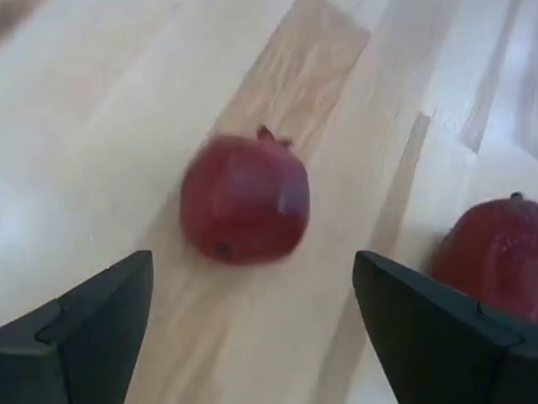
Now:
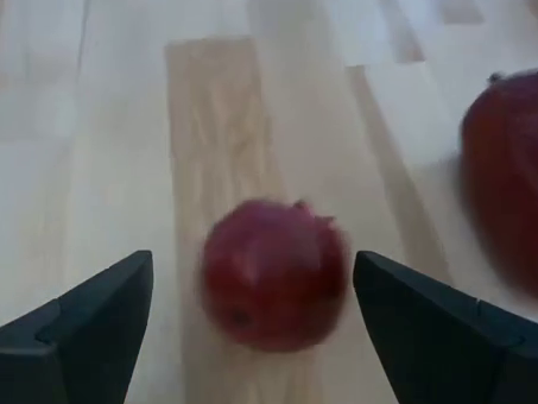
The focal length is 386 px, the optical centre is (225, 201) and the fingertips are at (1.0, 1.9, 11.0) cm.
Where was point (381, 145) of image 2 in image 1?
[400, 188]
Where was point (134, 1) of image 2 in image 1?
out of view
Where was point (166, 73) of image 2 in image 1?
[290, 8]
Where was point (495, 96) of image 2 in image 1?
[504, 203]
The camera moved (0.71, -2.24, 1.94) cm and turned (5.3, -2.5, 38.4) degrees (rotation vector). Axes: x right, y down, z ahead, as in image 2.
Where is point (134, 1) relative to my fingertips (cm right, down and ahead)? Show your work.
In image 1: out of view, so can't triangulate
Depth ≈ 21.4 cm
Right of the camera = (x - centre x) × depth / focal length = (134 - 225) × 21.4 / 386 = -5.0 cm
Down from the camera = (y - centre y) × depth / focal length = (1 - 201) × 21.4 / 386 = -11.1 cm
From the fingertips = (right, down, depth) - fingertips = (-5.0, -11.1, 21.4) - (1.0, 1.9, 11.0) = (-6.0, -13.0, 10.4) cm
Between the fingers? no
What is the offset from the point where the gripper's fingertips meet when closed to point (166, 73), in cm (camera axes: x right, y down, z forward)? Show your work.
In image 1: (290, 8)
Lens distortion: small
Corrected for the turn = (290, 8) rotated by (-5.3, 2.5, -38.4) degrees = (185, 44)
Parallax in y = 44 - 73 = -29 px
Pixels from centre = 44 - 201 = -157 px
Depth = (focal length × move down - pixels from centre × move ahead) / parallax = (386 × (-2.24) - (-157) × 1.94) / (-29) = (-864.64 - (-304.58)) / (-29) = -560.06 / (-29) = 19.3 cm
Right of the camera = (x - centre x) × depth / focal length = (166 - 225) × 19.3 / 386 = -3.0 cm
Down from the camera = (y - centre y) × depth / focal length = (73 - 201) × 19.3 / 386 = -6.4 cm
From the fingertips = (right, down, depth) - fingertips = (-3.0, -6.4, 19.3) - (1.0, 1.9, 11.0) = (-4.0, -8.3, 8.3) cm
Between the fingers? no
